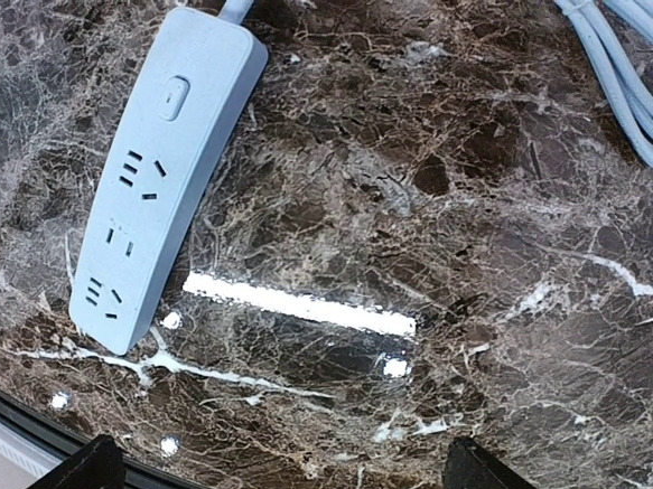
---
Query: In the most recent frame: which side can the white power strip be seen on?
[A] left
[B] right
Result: [A] left
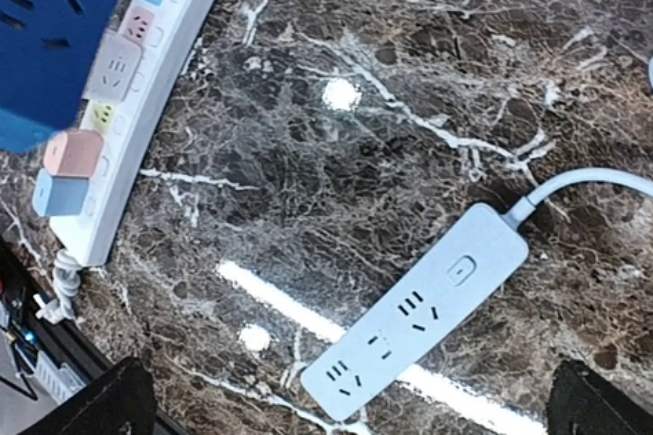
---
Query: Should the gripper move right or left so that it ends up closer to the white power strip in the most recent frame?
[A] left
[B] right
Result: [B] right
